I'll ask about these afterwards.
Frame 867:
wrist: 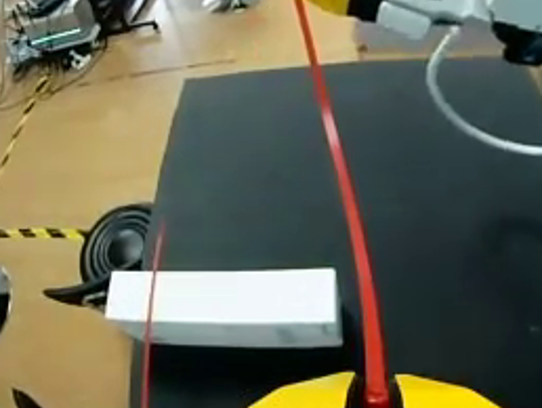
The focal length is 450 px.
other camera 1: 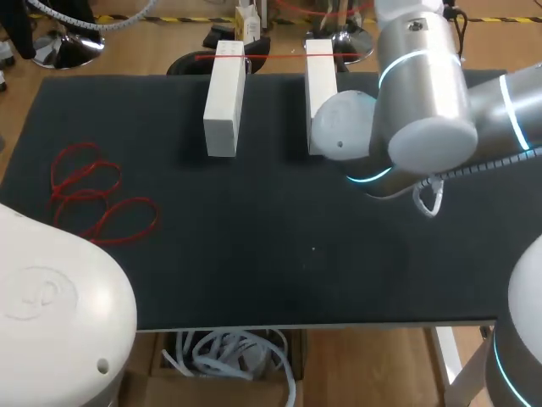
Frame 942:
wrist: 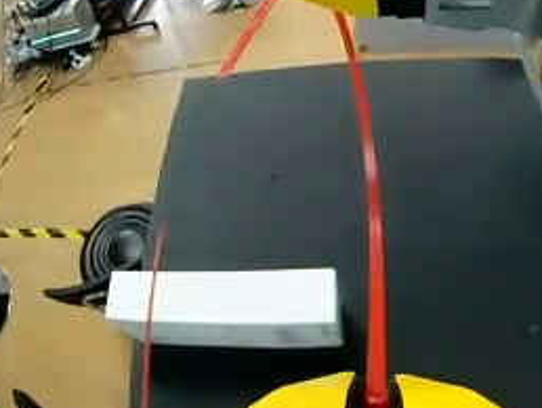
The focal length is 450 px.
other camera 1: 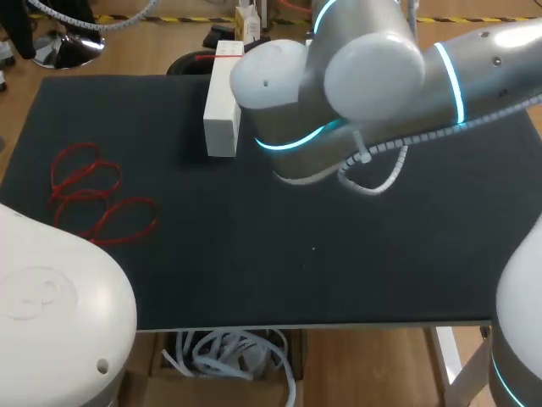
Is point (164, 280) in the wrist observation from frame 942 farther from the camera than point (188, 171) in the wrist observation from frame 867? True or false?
false
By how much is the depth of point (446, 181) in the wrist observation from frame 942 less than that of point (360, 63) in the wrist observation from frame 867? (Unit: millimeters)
180 mm
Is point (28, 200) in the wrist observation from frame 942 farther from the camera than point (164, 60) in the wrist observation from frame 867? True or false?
false
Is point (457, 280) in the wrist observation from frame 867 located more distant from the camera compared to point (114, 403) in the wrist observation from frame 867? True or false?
false
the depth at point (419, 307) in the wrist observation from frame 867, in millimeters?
~548 mm
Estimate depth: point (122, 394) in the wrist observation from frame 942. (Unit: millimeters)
~1364 mm
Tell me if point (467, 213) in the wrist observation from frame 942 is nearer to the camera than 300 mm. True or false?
false
